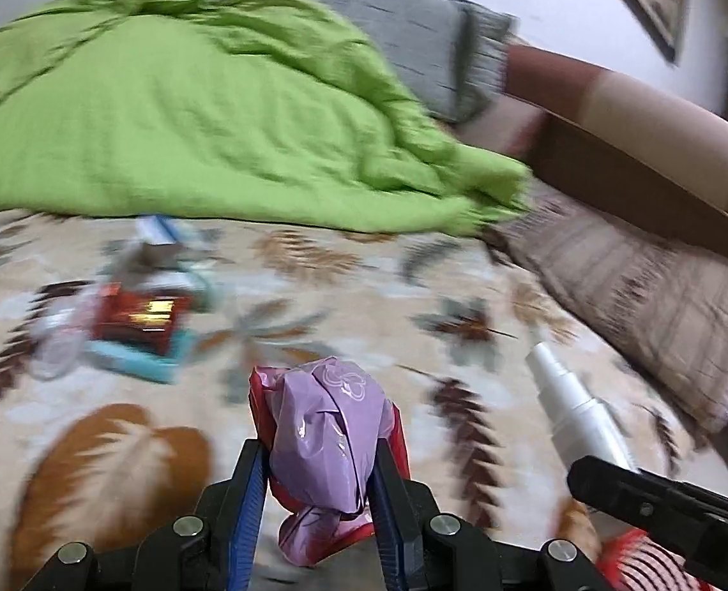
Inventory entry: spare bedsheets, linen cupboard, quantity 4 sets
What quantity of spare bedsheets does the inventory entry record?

4 sets

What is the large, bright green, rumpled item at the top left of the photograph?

It appears to be a blanket or duvet.

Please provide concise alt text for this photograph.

A black gripper holds a crumpled, shiny wrapped item above a leaf-patterned fabric surface, with bedding and cushions in the background.

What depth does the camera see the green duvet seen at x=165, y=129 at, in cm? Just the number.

51.1

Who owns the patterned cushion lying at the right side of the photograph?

The photograph does not show who owns the cushion, so this cannot be determined.

